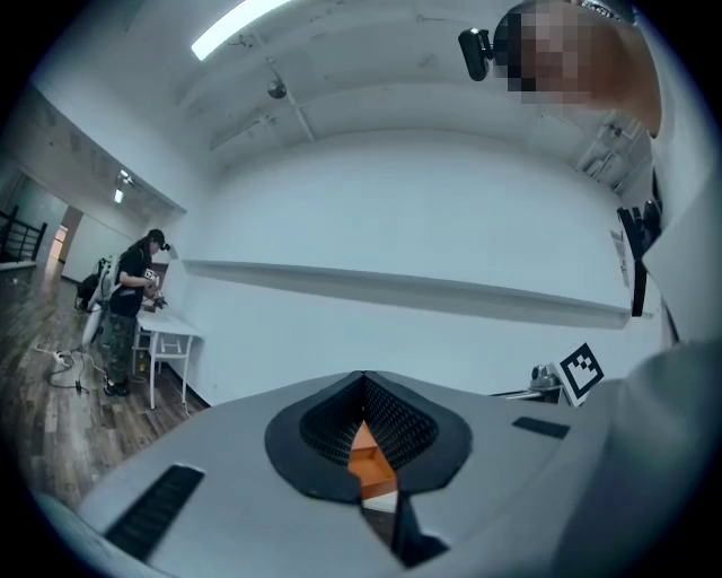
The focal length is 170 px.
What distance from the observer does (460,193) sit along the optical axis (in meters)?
1.026

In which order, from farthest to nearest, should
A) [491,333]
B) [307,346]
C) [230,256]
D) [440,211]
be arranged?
1. [230,256]
2. [307,346]
3. [440,211]
4. [491,333]

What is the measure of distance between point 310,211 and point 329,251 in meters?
0.435

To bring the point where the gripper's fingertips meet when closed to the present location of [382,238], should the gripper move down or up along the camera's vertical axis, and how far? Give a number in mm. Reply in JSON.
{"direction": "up", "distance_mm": 373}

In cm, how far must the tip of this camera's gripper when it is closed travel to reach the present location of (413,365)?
98.9

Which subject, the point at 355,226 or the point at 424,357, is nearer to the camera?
the point at 424,357

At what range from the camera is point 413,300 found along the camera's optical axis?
106.6 cm

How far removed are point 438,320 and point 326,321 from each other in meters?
0.736

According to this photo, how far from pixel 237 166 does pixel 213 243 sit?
150.5 cm

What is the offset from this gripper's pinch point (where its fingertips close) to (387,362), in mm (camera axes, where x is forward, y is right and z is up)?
(885, 142, -401)

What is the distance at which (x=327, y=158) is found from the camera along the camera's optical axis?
1.419 meters

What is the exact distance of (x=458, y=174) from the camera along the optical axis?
3.524 ft

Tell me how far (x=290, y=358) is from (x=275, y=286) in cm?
59.6

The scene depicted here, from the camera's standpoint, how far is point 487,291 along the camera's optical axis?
924 millimetres

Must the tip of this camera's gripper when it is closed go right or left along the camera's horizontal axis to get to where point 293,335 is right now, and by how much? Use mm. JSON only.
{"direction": "left", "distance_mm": 514}

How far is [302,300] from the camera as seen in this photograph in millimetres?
1231

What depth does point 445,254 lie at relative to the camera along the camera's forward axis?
93.5cm

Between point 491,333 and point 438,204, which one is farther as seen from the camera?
point 438,204

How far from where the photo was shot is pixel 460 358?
909 mm

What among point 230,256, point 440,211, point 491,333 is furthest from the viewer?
point 230,256

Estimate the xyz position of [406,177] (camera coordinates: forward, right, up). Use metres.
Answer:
(1.153, 0.334, 0.860)

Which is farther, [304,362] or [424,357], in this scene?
[304,362]

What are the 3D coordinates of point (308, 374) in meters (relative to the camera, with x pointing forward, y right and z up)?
(1.071, -0.376, -0.585)

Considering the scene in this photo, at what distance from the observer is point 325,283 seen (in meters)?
1.228

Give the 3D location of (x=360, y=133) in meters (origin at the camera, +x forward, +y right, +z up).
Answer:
(1.459, -0.030, 1.681)

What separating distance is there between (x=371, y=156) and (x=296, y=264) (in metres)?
1.176

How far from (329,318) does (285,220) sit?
2.898ft
